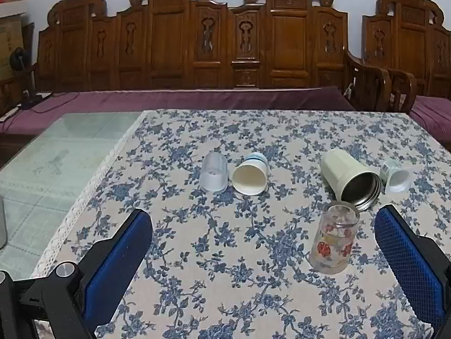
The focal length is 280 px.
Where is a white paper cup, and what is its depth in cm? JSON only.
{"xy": [250, 174], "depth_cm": 54.7}
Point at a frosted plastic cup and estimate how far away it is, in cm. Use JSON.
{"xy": [213, 176], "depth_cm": 54.4}
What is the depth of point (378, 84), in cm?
109.2
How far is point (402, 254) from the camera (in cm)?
8.7
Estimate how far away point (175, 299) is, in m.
0.329
